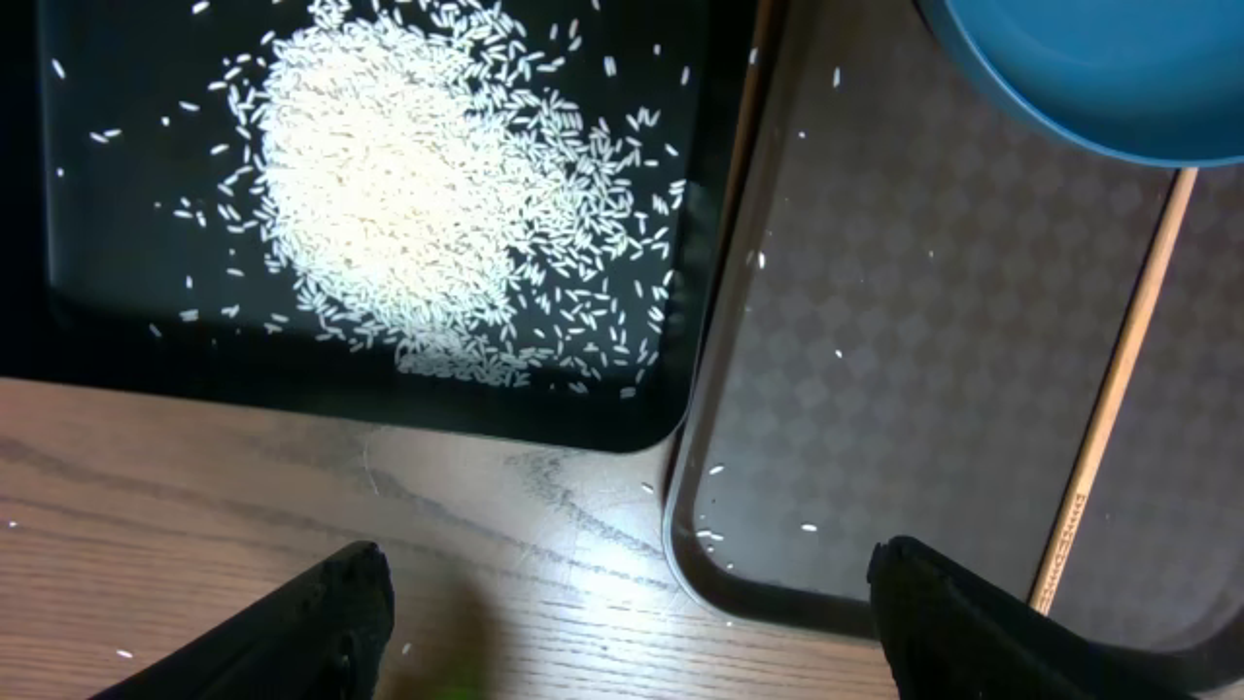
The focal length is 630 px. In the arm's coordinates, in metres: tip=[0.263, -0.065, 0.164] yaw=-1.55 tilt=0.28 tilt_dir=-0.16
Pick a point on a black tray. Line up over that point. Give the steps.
Black tray: pixel (947, 232)
Spot straight below the gripper: (603, 357)
Gap right in the image ~ 0.140 m
Gap up in the image ~ 0.053 m
Image right, in the arm's axes = (cos(yaw), sin(yaw)) = (cos(-1.55), sin(-1.55)) = (0.021, -1.000)
Image up, in the arm's axes = (-sin(yaw), cos(yaw)) = (1.000, 0.021)
Move = gap right * image right + gap up * image up = 0.140 * (0.021, -1.000) + 0.053 * (1.000, 0.021) = (0.056, -0.139) m
Target = tip + move = (0.263, -0.065) + (0.056, -0.139) = (0.319, -0.204) m
Length of the move = sqrt(0.056**2 + (-0.139)**2) = 0.150 m
Lined up to begin with (within 0.02 m)? 0.150 >= 0.02, so no
